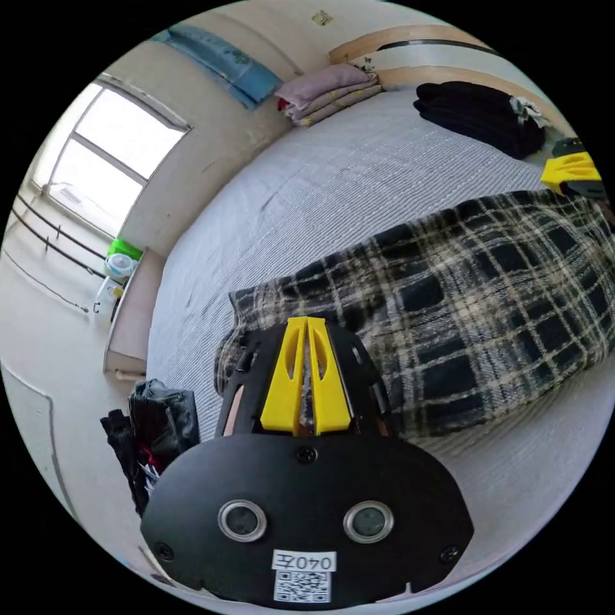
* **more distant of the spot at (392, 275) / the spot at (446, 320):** the spot at (392, 275)
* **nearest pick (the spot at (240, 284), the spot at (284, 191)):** the spot at (240, 284)
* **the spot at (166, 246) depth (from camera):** 164.5 centimetres
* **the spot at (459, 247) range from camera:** 20.7 centimetres
